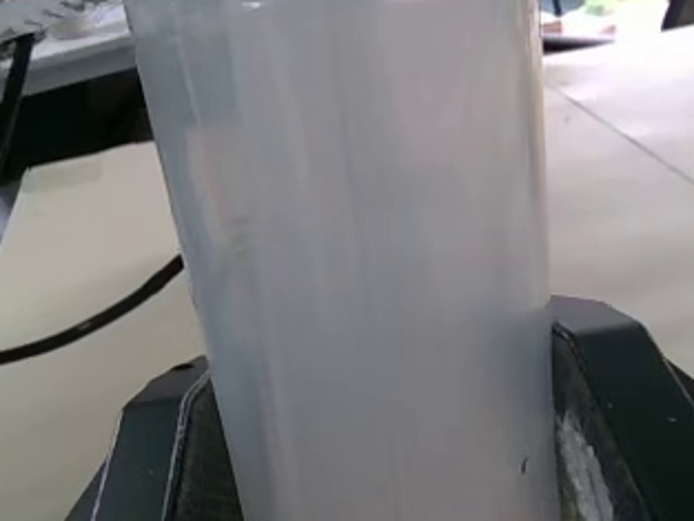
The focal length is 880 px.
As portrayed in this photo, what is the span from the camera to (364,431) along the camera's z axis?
76mm

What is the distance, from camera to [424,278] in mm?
74

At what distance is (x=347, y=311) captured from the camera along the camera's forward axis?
0.242ft

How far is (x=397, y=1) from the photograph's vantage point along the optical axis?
7.0 cm

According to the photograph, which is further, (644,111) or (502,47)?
(644,111)

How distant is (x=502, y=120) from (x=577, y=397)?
25 mm

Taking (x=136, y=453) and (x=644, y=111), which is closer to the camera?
(x=136, y=453)

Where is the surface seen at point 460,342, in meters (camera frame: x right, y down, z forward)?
(0.010, 0.007, 0.076)

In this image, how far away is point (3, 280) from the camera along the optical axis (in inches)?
18.34

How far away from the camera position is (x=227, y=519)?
7.8 centimetres

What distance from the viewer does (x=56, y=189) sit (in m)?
0.613

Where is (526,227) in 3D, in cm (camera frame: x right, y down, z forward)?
(1.6, -0.3, 7.9)

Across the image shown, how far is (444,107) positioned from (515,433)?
30 mm

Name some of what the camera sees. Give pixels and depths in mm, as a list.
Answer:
- thick barrel (358, 344): 74 mm

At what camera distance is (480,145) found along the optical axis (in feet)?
0.244

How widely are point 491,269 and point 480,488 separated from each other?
0.067 ft
